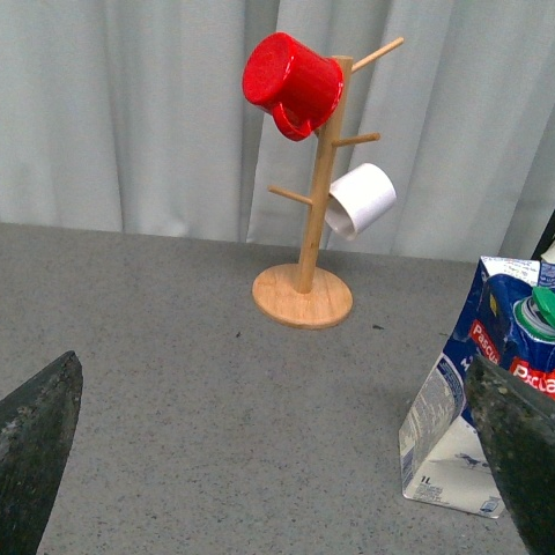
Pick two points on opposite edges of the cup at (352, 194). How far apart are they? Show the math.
Real size ~ 6.3 cm
Edges: (339, 178), (374, 220)
Size in the image = sqrt((374 - 339)**2 + (220 - 178)**2) = 55 px
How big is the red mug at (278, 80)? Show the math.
Real size ~ 9.1 cm
Edges: (247, 64), (332, 110)
Size in the image = sqrt((332 - 247)**2 + (110 - 64)**2) = 97 px
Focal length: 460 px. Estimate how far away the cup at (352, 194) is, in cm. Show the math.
Depth = focal length * real size / size in the image = 460 * 6.3 / 55 = 52.7 cm
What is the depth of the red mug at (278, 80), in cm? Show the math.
Depth = focal length * real size / size in the image = 460 * 9.1 / 97 = 43.2 cm
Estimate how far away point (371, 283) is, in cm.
65.3
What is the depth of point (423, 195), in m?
0.675
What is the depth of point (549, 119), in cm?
61.4
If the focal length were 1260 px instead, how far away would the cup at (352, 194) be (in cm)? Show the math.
Depth = focal length * real size / size in the image = 1260 * 6.3 / 55 = 144.3 cm
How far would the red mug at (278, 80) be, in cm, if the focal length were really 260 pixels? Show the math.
Depth = focal length * real size / size in the image = 260 * 9.1 / 97 = 24.4 cm
